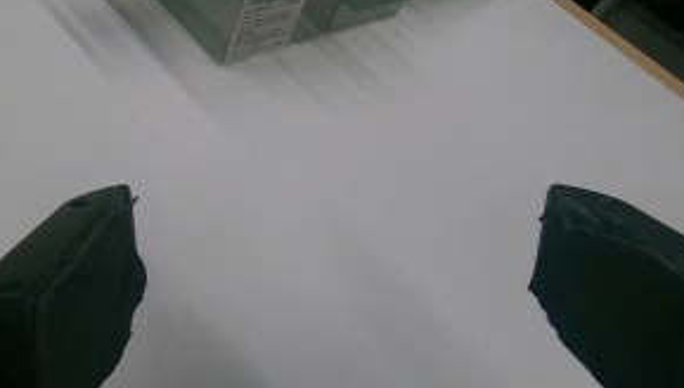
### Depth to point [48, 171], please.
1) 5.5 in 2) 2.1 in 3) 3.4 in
1)

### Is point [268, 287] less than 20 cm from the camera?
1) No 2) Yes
2)

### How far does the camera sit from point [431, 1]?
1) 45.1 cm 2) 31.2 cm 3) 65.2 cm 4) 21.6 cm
2)

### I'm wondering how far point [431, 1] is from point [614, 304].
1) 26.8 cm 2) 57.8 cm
1)

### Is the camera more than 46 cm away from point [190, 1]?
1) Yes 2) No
2)

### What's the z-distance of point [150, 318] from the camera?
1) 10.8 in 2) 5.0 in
2)

